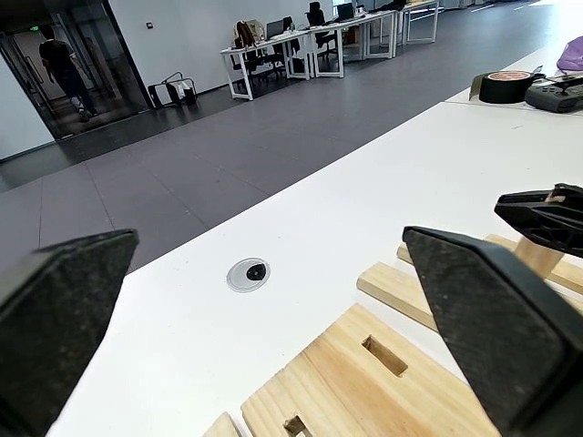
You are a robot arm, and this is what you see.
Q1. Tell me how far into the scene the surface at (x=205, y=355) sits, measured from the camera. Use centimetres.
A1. 29.7 centimetres.

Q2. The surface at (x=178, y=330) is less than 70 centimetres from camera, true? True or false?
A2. True.

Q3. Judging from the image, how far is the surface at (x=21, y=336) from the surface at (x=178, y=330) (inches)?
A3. 12.2 inches.

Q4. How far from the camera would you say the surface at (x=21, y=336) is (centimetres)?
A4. 4.9 centimetres.

